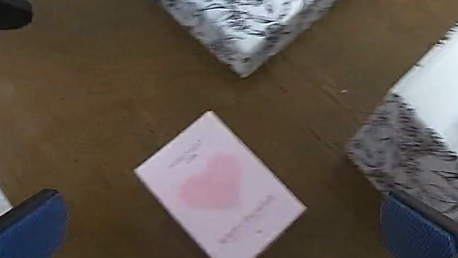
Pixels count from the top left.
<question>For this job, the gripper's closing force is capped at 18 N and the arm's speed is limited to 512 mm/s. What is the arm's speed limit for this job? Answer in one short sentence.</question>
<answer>The arm's speed is limited to 512 mm/s.</answer>
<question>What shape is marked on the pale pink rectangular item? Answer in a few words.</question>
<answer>A pink heart</answer>
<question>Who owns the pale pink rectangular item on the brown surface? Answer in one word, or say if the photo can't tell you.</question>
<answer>Unknown</answer>
<question>distance from camera to the pink card located at (219, 191)?</question>
<answer>307 mm from the camera.</answer>
<question>Whats the length of the pink card located at (219, 191)</question>
<answer>close to 95 mm</answer>
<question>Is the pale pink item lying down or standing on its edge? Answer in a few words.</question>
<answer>Lying down</answer>
<question>How wide is the pink card located at (219, 191), so I know how far to open the claw?</question>
<answer>About 67 mm.</answer>
